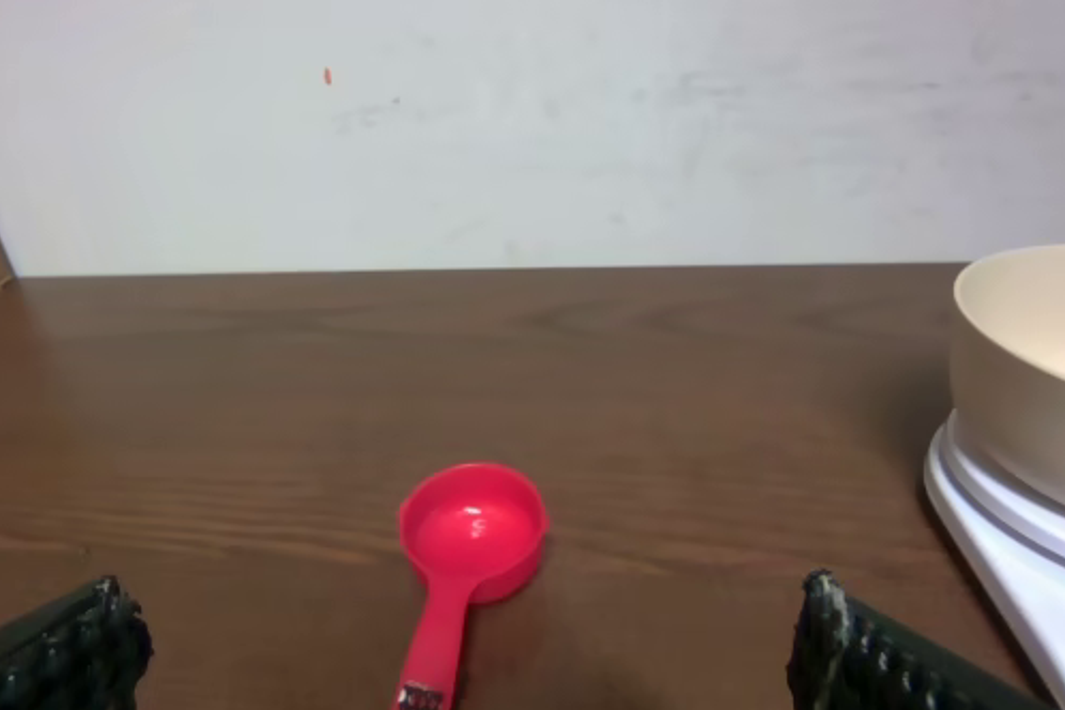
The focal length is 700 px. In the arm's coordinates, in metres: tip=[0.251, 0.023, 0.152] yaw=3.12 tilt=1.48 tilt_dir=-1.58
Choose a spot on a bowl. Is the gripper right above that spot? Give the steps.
Bowl: at (1031, 287)
Going straight down, the gripper lands: below the picture
Error right in the picture ~ 0.267 m
Error up in the picture ~ 0.248 m
Picture right, in the arm's axes = (cos(yaw), sin(yaw)) = (cos(3.12), sin(3.12)) = (-1.000, 0.022)
Picture up, in the arm's axes = (-sin(yaw), cos(yaw)) = (-0.022, -1.000)
Move = error right * picture right + error up * picture up = 0.267 * (-1.000, 0.022) + 0.248 * (-0.022, -1.000) = (-0.272, -0.242) m
Target = tip + move = (0.251, 0.023) + (-0.272, -0.242) = (-0.021, -0.219) m
Distance to move = sqrt((-0.272)**2 + (-0.242)**2) = 0.364 m
Lined up (within 0.02 m)? 0.364 >= 0.02, so no
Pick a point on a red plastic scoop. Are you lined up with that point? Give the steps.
Red plastic scoop: at (475, 522)
Going straight down, the gripper lands: below the picture
Error right in the picture ~ -0.009 m
Error up in the picture ~ 0.188 m
Picture right, in the arm's axes = (cos(yaw), sin(yaw)) = (cos(3.12), sin(3.12)) = (-1.000, 0.022)
Picture up, in the arm's axes = (-sin(yaw), cos(yaw)) = (-0.022, -1.000)
Move = error right * picture right + error up * picture up = -0.009 * (-1.000, 0.022) + 0.188 * (-0.022, -1.000) = (0.005, -0.188) m
Target = tip + move = (0.251, 0.023) + (0.005, -0.188) = (0.256, -0.165) m
Distance to move = sqrt(0.005**2 + (-0.188)**2) = 0.188 m
Lined up (within 0.02 m)? 0.188 >= 0.02, so no
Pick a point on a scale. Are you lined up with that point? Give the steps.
Scale: at (1063, 567)
Going straight down, the gripper lands: below the picture
Error right in the picture ~ 0.220 m
Error up in the picture ~ 0.128 m
Picture right, in the arm's axes = (cos(yaw), sin(yaw)) = (cos(3.12), sin(3.12)) = (-1.000, 0.022)
Picture up, in the arm's axes = (-sin(yaw), cos(yaw)) = (-0.022, -1.000)
Move = error right * picture right + error up * picture up = 0.220 * (-1.000, 0.022) + 0.128 * (-0.022, -1.000) = (-0.223, -0.123) m
Target = tip + move = (0.251, 0.023) + (-0.223, -0.123) = (0.028, -0.100) m
Distance to move = sqrt((-0.223)**2 + (-0.123)**2) = 0.255 m
Lined up (within 0.02 m)? 0.255 >= 0.02, so no
